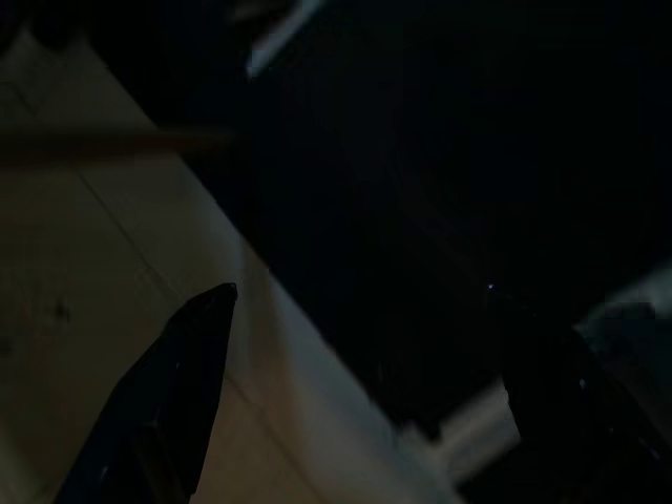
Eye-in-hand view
Measured from the camera, pixel (487, 403) is 52 centimetres away.
The distance between the lens and pixel (496, 445) is 52 centimetres.
In camera coordinates, pixel (233, 246) has a depth of 62 centimetres.
From where the picture was taken, pixel (444, 460) is about 54 centimetres away.
The distance separating pixel (233, 246) and pixel (582, 383) is roughly 58 centimetres.
Pixel (264, 397) is at a depth of 61 centimetres.
From the lens, pixel (582, 383) is about 8 centimetres away.
